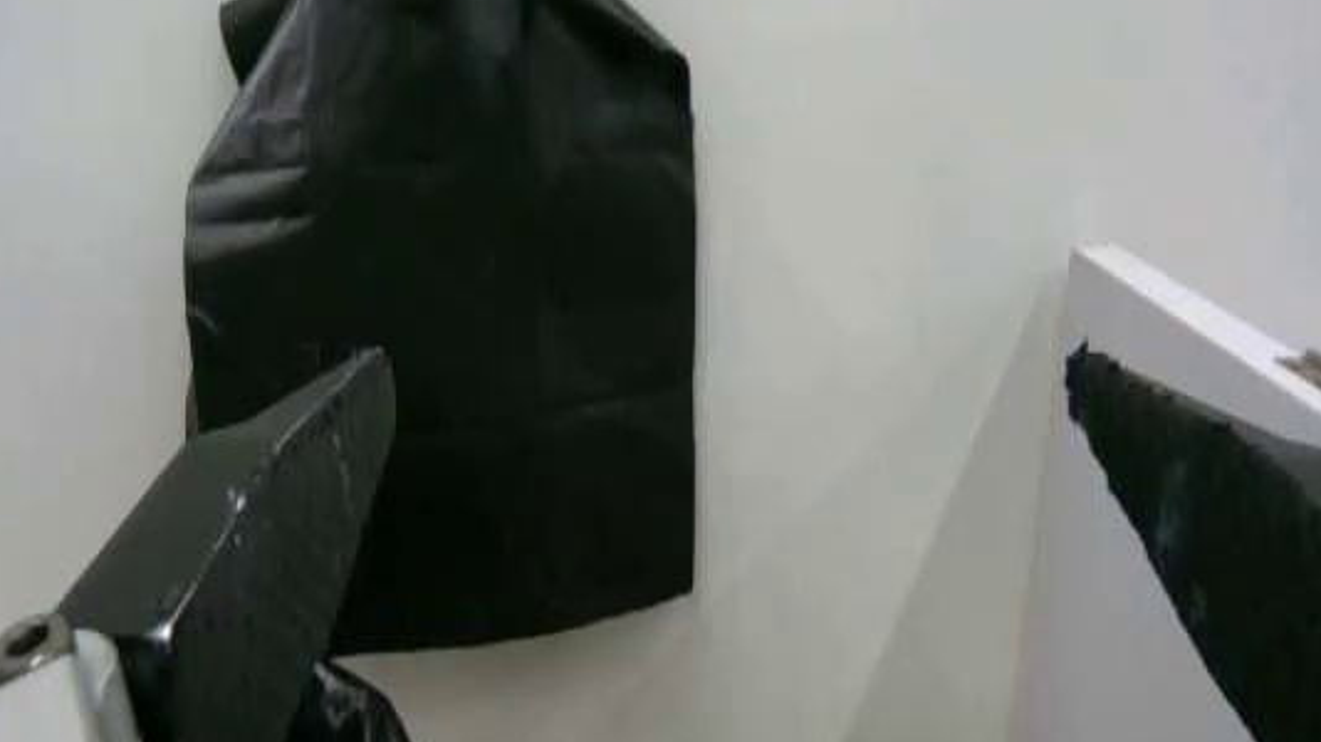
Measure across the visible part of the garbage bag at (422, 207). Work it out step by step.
Real span ≈ 30.8 cm
Edges: (189, 207), (693, 207)
Span in the image = 693 - 189 = 504 px
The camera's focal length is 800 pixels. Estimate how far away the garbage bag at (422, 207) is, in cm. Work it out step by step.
Distance from the camera = focal length · real span / span in the image = 800 · 30.8 / 504 = 48.9 cm
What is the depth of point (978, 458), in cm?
59.6
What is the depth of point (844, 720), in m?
0.642
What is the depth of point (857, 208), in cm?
55.3
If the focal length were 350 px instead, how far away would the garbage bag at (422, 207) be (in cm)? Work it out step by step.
Distance from the camera = focal length · real span / span in the image = 350 · 30.8 / 504 = 21.4 cm
